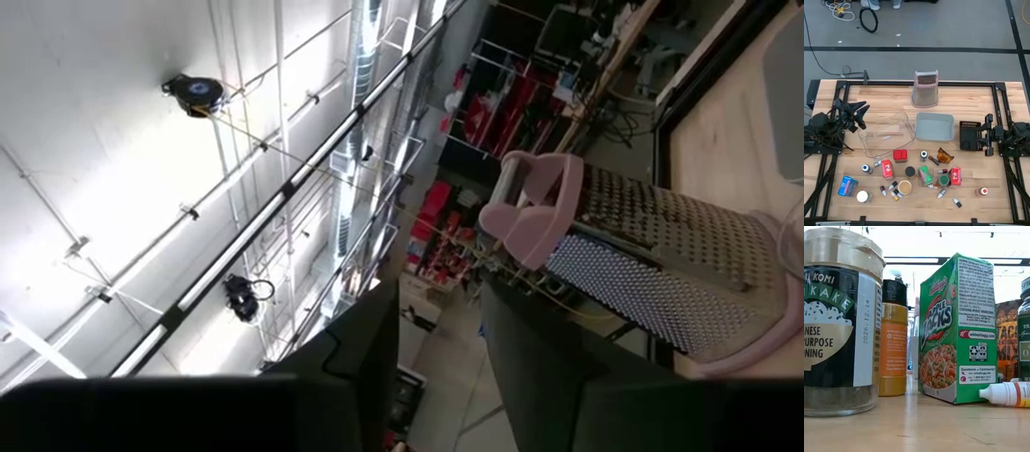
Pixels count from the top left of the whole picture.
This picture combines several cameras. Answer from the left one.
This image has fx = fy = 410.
(1) How far are the pincers' tips from the grater at (654, 252)?
Solution: 28.7 cm.
